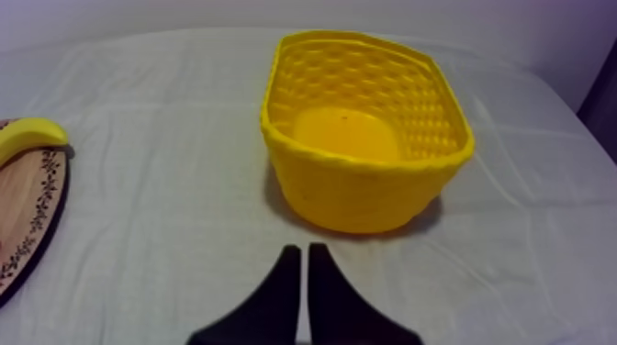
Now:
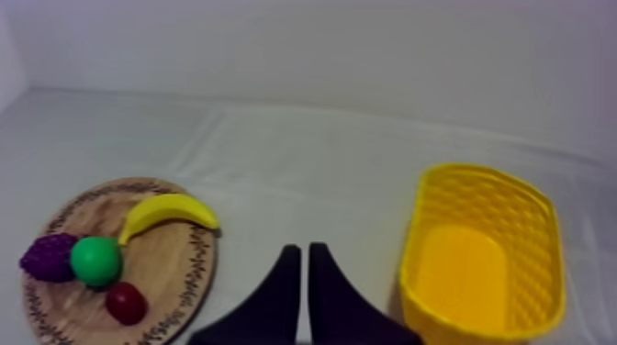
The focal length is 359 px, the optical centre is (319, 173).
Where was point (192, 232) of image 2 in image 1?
[44, 157]
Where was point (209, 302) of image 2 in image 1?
[64, 223]
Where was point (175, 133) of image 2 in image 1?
[31, 79]
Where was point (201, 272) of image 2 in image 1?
[52, 192]
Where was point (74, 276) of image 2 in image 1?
out of view
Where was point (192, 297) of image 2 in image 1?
[42, 220]
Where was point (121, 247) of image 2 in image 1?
out of view
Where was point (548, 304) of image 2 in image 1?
[454, 148]
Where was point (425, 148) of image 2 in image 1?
hidden
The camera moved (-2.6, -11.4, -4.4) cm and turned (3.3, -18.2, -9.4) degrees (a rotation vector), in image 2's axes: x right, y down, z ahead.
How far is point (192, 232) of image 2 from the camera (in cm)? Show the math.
In image 1: (44, 157)
Lens distortion: too large to triangulate
Depth by eye ≈ 43.7 cm
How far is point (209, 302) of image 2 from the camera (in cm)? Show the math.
In image 1: (64, 223)
Lens distortion: too large to triangulate
Depth by eye ≈ 37.9 cm
